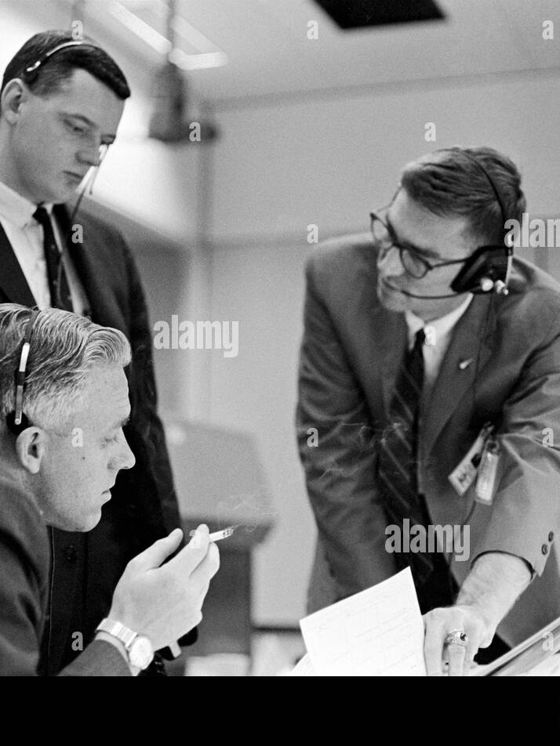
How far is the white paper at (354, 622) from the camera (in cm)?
187.7
